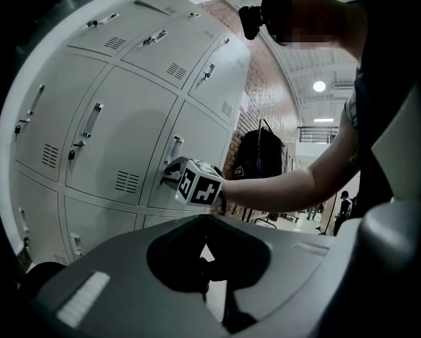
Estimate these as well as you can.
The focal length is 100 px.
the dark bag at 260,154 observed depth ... 38.6 in
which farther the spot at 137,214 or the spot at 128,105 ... the spot at 137,214
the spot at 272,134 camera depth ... 42.9 in
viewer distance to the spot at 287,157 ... 46.6 in
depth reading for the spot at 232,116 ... 19.6 in
